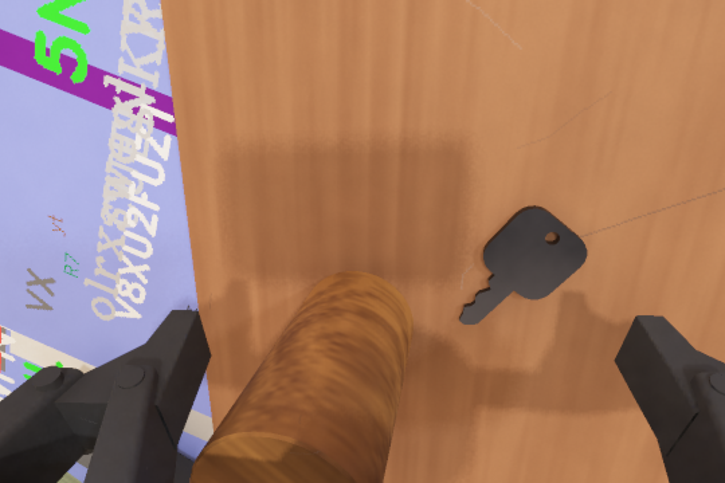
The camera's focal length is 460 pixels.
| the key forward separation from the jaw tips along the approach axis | 36 mm. |
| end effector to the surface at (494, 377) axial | 28 mm. |
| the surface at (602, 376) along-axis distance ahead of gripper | 24 mm. |
